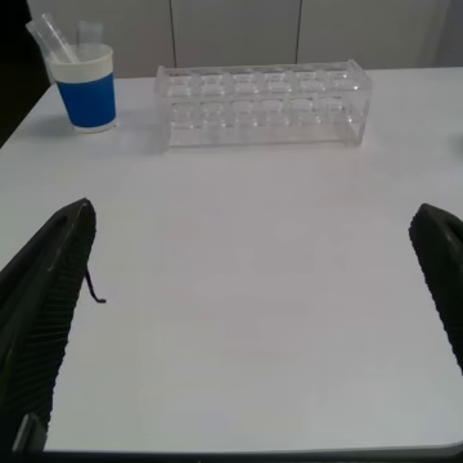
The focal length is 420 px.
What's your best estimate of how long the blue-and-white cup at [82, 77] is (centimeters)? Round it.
~10cm
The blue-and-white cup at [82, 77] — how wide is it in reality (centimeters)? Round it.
~7cm
